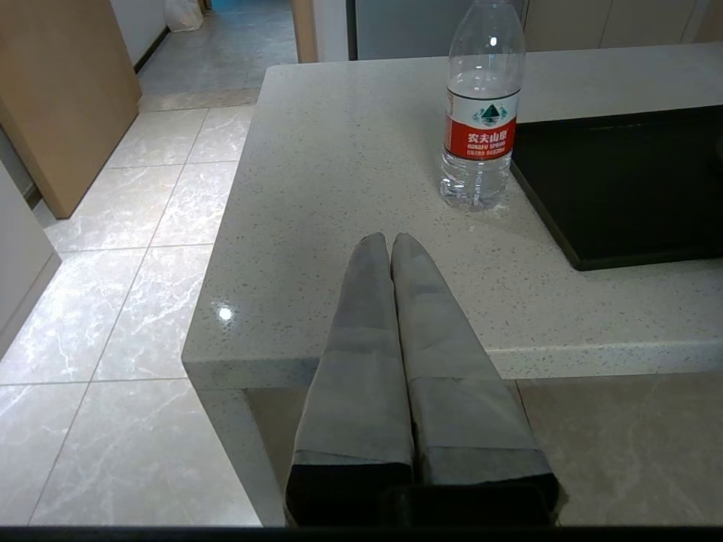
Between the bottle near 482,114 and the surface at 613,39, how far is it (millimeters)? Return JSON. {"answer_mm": 1747}
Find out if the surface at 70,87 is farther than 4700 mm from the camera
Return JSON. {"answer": false}
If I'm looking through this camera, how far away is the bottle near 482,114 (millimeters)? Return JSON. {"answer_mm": 430}
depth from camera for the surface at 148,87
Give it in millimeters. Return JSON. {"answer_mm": 3412}
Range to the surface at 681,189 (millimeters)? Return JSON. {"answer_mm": 519}
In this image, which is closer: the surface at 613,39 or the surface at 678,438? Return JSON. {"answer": "surface at 678,438"}
